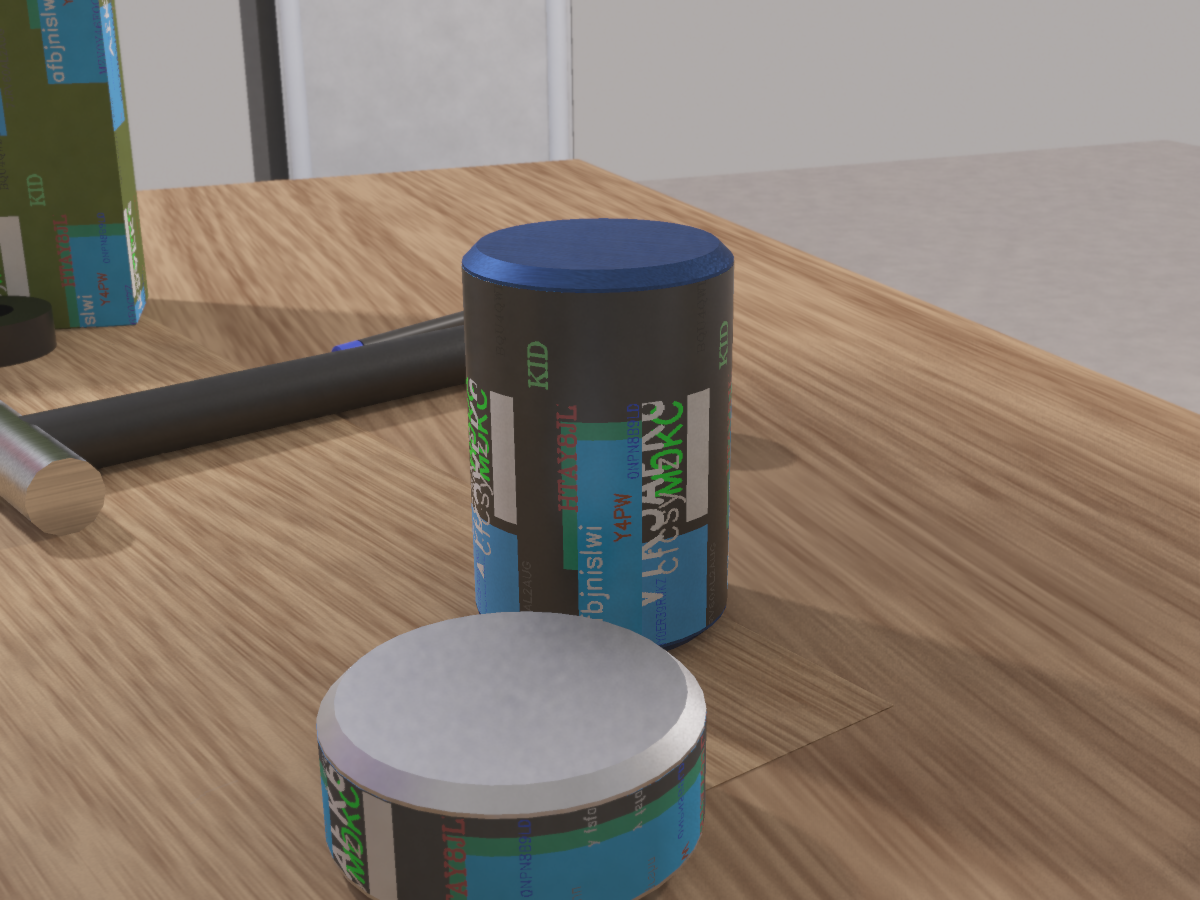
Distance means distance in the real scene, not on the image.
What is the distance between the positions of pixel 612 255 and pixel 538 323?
0.029 metres

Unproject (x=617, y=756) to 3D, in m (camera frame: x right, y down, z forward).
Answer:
(0.004, 0.062, 0.305)

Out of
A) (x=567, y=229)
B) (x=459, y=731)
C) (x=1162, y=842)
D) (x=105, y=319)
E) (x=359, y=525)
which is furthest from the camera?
(x=105, y=319)

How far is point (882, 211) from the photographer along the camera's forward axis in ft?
15.873

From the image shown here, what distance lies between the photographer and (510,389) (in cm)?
39.5

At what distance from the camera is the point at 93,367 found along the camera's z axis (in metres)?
0.689

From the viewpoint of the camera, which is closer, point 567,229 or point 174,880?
point 174,880

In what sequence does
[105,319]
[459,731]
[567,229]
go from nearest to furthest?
[459,731] < [567,229] < [105,319]

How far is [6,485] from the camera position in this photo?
507 mm

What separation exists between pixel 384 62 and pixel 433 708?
198.0 cm

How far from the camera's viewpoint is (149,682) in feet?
1.340

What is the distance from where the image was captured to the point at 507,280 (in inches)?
15.18

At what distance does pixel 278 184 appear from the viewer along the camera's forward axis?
44.90 inches

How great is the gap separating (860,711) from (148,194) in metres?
0.858

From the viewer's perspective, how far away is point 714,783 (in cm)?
35.9

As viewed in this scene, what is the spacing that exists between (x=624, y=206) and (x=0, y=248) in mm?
442

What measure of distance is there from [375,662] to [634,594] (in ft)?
0.289

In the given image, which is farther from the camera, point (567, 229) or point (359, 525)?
point (359, 525)

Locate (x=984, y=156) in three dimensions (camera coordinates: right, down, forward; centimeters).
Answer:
(148.6, -113.4, 585.0)

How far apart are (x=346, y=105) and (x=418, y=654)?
1.966 meters

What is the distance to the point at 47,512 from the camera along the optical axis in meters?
0.499

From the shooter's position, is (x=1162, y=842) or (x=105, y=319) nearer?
(x=1162, y=842)

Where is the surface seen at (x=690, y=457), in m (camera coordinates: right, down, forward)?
(0.024, 0.002, 0.402)
